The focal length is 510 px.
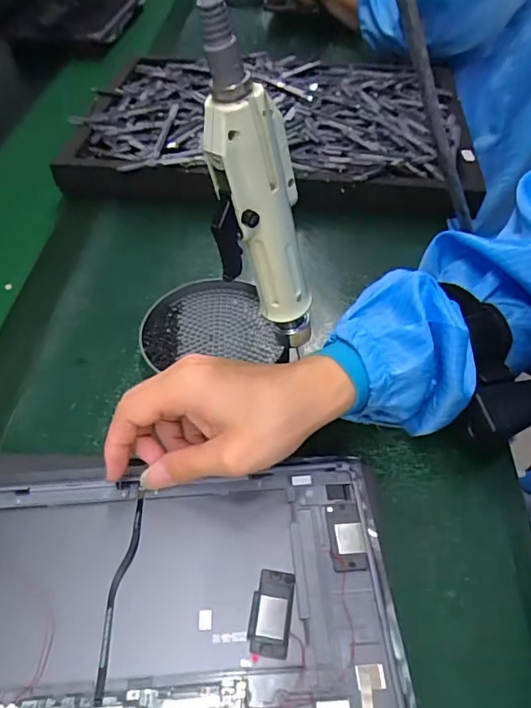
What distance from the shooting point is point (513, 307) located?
1.128 feet

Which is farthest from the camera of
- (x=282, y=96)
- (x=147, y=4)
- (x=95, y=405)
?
(x=147, y=4)

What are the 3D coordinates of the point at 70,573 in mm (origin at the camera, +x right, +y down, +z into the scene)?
(-106, 120, 276)

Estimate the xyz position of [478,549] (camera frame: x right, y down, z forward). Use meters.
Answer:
(0.125, 0.115, 0.301)

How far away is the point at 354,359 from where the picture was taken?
30.2cm

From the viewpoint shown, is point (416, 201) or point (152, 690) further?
point (416, 201)

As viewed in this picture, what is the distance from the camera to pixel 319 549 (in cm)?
27.8

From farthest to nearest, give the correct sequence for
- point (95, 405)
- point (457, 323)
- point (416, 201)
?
point (416, 201) > point (95, 405) > point (457, 323)

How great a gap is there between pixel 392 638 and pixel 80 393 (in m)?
0.264

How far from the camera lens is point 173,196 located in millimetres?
515

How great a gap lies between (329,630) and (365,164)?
42.2 centimetres

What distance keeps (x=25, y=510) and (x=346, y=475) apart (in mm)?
189

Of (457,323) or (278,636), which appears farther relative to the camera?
(457,323)

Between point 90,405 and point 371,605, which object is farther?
point 90,405

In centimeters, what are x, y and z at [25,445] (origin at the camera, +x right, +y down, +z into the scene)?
(-16.5, 6.3, 35.0)

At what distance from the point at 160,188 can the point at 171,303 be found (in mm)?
151

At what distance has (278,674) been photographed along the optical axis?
0.787ft

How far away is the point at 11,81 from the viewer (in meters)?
0.847

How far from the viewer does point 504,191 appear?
0.867m

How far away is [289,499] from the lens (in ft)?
0.975

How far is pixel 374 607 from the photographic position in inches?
10.12

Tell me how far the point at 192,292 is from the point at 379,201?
0.210 m

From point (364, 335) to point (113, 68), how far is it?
586 mm
